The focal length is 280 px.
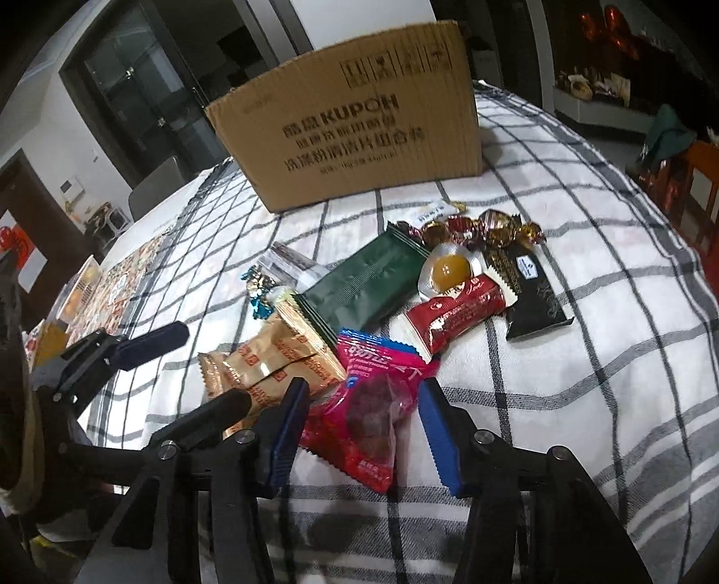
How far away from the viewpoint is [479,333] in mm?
144

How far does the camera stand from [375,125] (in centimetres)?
19.2

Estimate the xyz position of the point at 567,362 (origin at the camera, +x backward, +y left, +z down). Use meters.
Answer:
(-0.116, -0.108, 0.028)

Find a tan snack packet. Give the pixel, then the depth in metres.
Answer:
(274, 360), 0.144 metres

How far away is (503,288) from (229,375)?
0.517ft

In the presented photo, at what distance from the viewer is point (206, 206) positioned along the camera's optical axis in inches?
16.78

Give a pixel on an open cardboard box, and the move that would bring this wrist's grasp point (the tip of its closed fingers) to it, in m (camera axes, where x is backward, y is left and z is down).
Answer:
[355,121], offset (-0.062, 0.008, -0.191)

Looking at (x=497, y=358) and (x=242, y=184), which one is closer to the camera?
(x=497, y=358)

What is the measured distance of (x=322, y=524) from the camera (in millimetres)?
110

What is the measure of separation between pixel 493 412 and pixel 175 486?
134 mm

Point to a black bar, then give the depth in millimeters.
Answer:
(530, 292), 135 millimeters

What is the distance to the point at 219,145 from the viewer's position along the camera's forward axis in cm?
132.6

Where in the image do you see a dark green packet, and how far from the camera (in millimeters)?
(364, 283), 170 millimeters

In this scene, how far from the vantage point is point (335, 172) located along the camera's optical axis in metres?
0.239

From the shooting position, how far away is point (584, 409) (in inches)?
3.93

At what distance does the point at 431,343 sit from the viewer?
13.7cm

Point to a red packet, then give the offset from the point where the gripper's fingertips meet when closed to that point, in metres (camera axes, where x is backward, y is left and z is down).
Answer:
[459,315], offset (-0.009, -0.048, -0.034)

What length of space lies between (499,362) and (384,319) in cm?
7.3

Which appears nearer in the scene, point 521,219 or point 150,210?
point 521,219

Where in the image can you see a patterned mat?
(122, 288)

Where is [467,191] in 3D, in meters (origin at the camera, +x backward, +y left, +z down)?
(-0.215, -0.090, -0.103)

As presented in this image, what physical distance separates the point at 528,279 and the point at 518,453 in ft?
0.352

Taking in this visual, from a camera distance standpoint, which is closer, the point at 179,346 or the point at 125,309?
the point at 179,346
